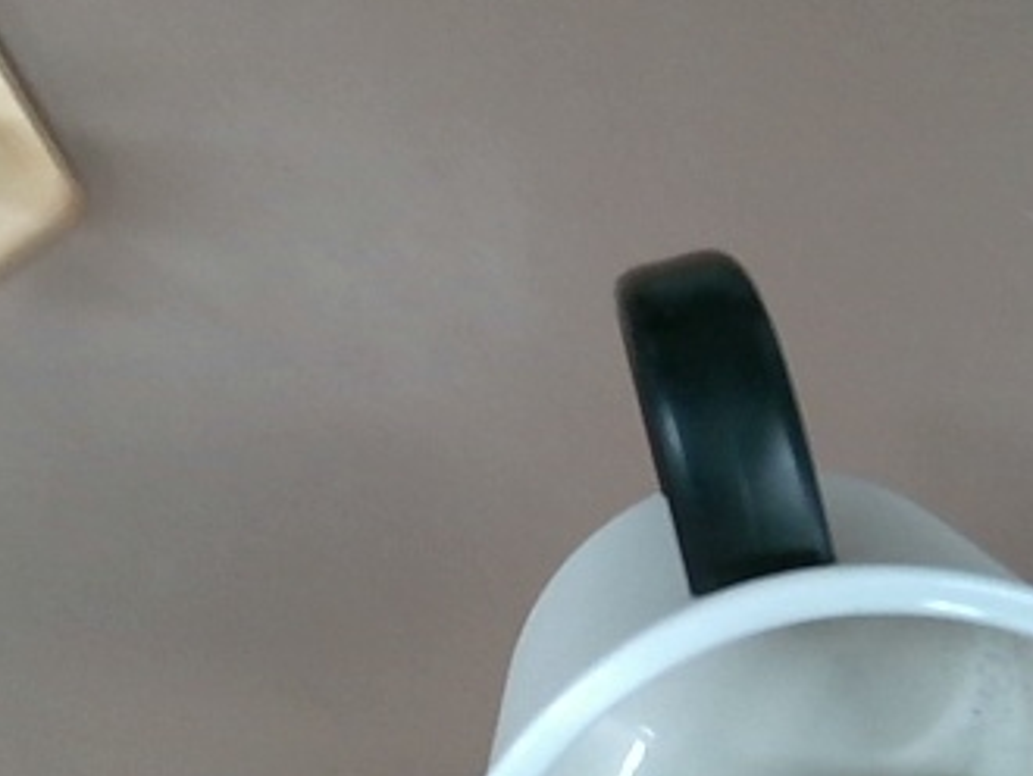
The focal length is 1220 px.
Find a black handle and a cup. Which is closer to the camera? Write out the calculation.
Black handle: at (715, 395), depth ≈ 12.4 cm
Cup: at (821, 740), depth ≈ 18.2 cm
Comparison: 12.4 < 18.2
Closer: black handle
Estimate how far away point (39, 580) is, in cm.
51.4
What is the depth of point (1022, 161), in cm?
44.0
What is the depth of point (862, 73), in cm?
44.7
